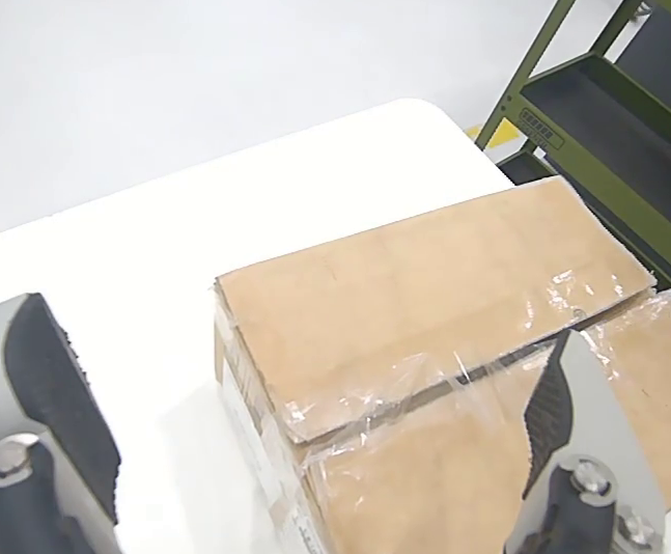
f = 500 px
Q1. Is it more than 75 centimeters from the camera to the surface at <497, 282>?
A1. no

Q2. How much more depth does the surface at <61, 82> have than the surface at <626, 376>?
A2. about 108.2 centimeters

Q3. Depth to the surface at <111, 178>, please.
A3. about 128.2 centimeters

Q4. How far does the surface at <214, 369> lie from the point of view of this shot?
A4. about 39.6 centimeters

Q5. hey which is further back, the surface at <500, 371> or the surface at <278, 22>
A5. the surface at <278, 22>

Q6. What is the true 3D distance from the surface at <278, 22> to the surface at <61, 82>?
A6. about 78.4 centimeters

